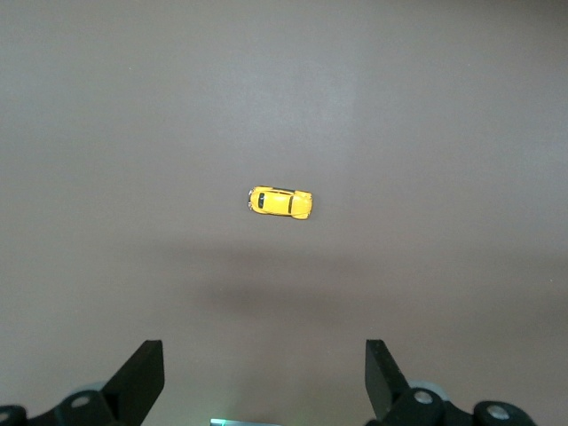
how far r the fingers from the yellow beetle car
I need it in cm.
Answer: 42.3
